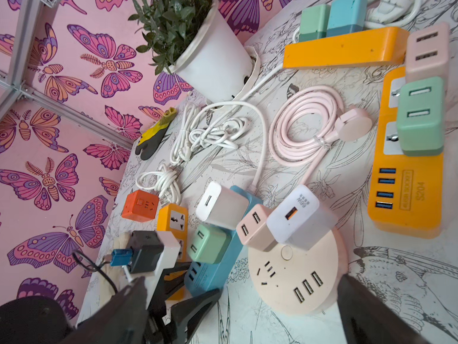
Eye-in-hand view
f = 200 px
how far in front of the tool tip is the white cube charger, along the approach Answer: 13.9 centimeters from the fingertips.
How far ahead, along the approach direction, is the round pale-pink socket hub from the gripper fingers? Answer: 7.8 centimeters along the approach axis.
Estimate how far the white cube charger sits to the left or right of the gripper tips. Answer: Something like 2.6 centimeters to the left.
